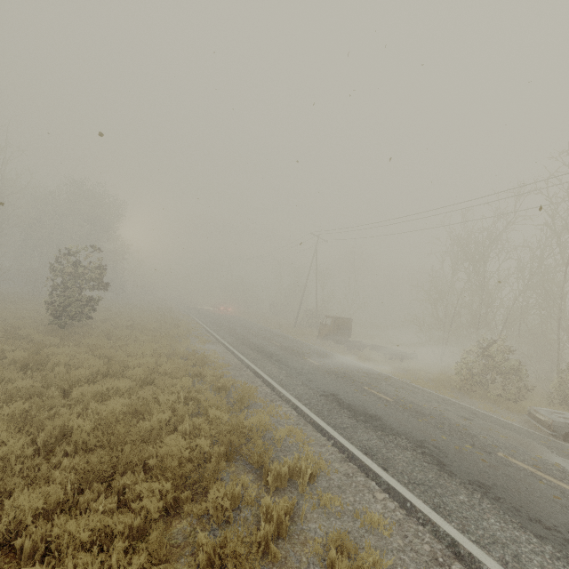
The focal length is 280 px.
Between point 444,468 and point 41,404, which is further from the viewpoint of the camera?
point 41,404

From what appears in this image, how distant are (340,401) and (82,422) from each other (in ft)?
23.6

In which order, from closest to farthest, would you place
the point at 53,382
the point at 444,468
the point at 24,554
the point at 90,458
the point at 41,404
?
1. the point at 24,554
2. the point at 90,458
3. the point at 444,468
4. the point at 41,404
5. the point at 53,382

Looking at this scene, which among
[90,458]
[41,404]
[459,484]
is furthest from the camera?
[41,404]

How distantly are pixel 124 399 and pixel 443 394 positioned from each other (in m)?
12.9

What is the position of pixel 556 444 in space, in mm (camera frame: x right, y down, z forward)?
(8092, 4755, 8477)

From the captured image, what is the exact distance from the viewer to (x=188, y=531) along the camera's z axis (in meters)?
4.12

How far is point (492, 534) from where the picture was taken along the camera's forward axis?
175 inches

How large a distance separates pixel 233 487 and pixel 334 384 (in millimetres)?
7557

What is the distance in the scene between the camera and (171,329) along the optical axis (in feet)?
66.3

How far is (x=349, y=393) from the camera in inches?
415

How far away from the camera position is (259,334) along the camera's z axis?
2327cm

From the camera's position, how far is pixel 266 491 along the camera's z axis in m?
5.05

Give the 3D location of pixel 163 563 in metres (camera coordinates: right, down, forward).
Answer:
(-1.54, 3.53, 3.60)

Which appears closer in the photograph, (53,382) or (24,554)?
(24,554)

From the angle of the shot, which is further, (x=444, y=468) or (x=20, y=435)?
(x=444, y=468)

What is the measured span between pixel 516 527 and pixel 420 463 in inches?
71.2

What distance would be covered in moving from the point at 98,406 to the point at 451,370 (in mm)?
20393

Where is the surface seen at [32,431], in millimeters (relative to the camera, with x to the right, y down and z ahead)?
(-4973, 2903, 5613)

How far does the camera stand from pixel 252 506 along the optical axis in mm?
4645
